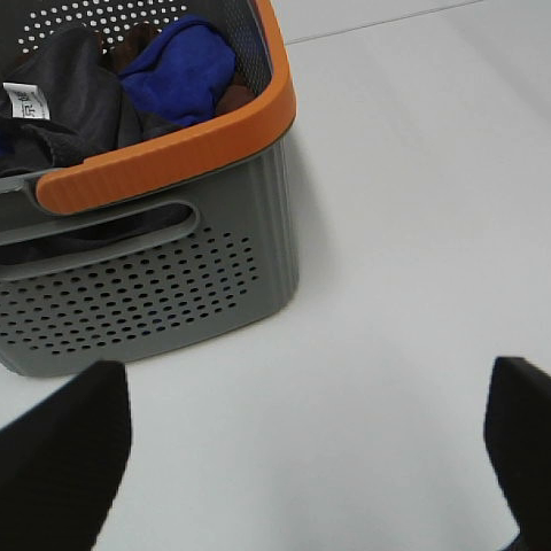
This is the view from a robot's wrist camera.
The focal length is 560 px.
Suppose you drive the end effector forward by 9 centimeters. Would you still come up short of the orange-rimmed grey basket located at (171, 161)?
yes
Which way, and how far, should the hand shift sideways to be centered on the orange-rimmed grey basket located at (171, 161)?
left 65 millimeters
